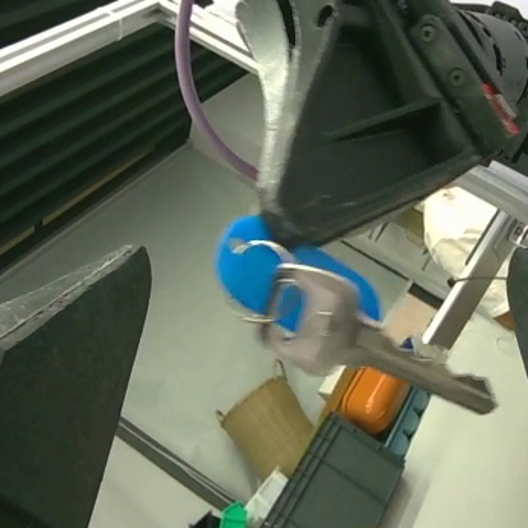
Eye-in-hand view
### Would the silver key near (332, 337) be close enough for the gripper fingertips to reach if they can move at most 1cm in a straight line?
no

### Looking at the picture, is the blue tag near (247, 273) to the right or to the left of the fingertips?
left

